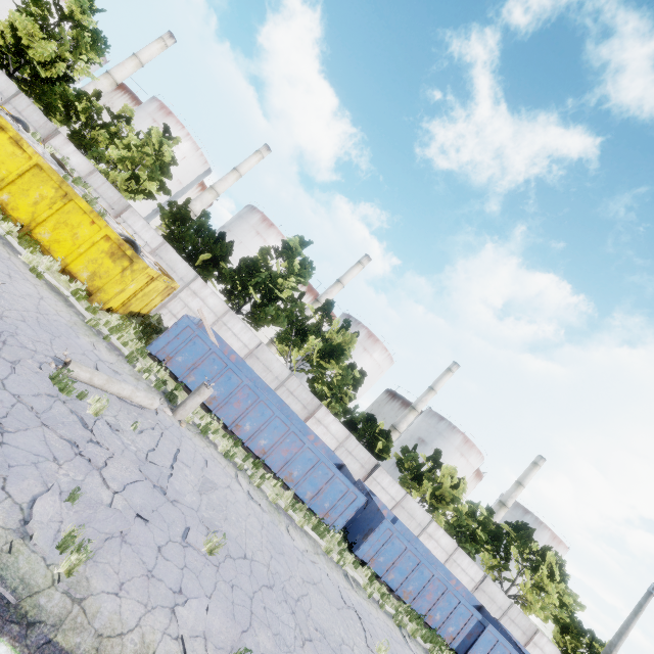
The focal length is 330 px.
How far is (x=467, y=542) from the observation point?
28.4 m

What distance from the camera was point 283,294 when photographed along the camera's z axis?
23.9 m

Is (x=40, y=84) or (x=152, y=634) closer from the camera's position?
(x=152, y=634)

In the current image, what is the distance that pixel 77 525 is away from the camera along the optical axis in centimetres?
505

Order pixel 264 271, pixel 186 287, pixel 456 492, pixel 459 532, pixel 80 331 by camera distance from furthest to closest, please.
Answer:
pixel 459 532 → pixel 456 492 → pixel 264 271 → pixel 186 287 → pixel 80 331

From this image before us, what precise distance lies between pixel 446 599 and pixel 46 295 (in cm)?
2108

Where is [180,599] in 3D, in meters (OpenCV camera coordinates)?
(-2.49, 4.62, 5.54)

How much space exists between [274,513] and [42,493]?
822cm

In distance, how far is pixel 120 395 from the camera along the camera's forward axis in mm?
8961

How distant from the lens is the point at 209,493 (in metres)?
9.12

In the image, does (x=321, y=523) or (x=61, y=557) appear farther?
(x=321, y=523)

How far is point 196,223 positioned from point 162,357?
15.0 metres

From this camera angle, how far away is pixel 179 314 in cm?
2056

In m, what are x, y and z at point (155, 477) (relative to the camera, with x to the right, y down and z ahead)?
(-3.92, 3.46, 7.50)

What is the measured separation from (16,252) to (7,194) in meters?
3.54

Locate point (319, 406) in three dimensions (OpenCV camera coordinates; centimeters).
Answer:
(-51, 529, 2184)

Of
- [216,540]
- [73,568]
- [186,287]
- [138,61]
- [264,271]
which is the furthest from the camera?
[138,61]

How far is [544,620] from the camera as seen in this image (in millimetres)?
27922

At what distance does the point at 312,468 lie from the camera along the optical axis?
14.8 meters

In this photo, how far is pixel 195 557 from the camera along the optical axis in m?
6.64

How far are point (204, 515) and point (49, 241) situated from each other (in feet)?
40.3

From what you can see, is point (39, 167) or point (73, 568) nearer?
point (73, 568)

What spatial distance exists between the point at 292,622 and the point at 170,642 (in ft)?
12.6
